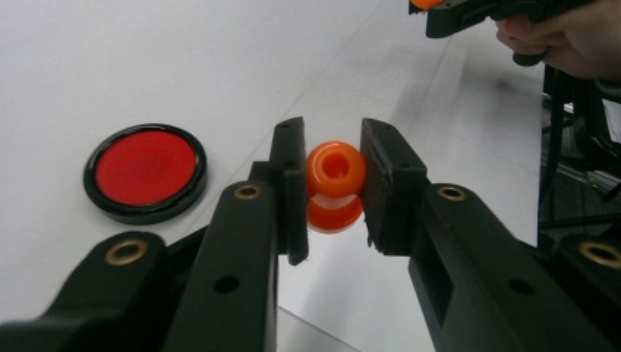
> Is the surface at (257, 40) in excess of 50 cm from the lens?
no
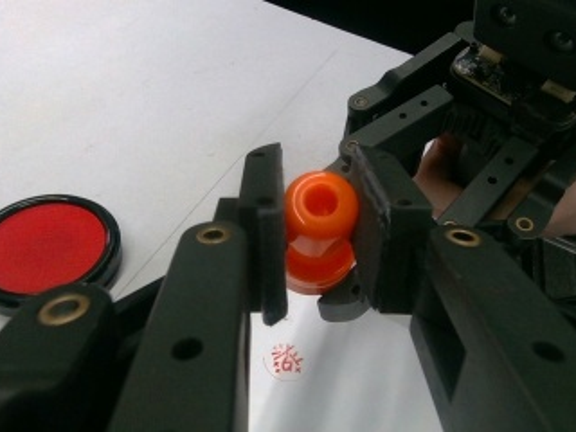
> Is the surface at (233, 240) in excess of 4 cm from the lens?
yes
